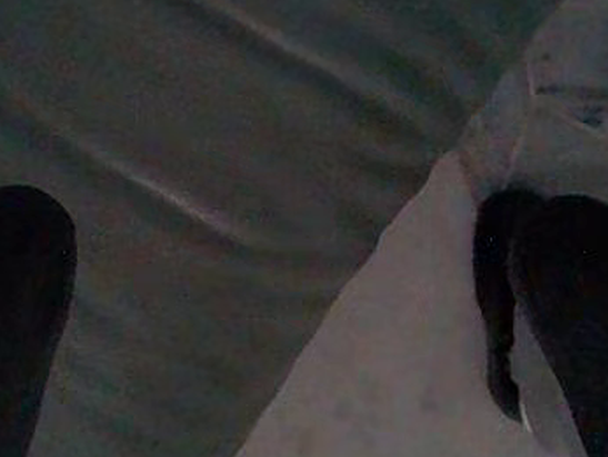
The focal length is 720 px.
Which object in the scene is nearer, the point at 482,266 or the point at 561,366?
the point at 561,366

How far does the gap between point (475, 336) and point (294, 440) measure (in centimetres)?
20.8

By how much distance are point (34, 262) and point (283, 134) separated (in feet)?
0.450

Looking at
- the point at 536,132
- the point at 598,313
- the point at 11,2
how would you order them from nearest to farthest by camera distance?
the point at 598,313
the point at 11,2
the point at 536,132

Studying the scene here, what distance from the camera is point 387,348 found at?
2.296 ft

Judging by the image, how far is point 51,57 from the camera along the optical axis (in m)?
0.210

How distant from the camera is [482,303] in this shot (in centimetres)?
66.8

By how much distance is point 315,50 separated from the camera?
0.208 meters

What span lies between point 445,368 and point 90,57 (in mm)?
557

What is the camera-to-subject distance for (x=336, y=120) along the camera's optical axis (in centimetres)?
21.9

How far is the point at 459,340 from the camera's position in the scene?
690mm

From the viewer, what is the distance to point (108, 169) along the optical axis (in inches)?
8.39

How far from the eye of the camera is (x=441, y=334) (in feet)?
2.266

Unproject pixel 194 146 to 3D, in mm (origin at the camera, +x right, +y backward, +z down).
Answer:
(-33, -215, -25)

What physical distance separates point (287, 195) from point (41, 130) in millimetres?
79

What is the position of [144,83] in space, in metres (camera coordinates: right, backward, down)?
(-0.048, -0.210, -0.043)

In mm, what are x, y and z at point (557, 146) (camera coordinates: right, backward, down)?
(225, -650, -73)

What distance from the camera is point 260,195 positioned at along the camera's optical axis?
8.80 inches

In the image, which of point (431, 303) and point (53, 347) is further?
point (431, 303)

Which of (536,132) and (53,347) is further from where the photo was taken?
(536,132)

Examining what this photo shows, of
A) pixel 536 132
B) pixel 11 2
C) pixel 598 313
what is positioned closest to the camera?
pixel 598 313

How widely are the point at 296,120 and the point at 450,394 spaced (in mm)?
540
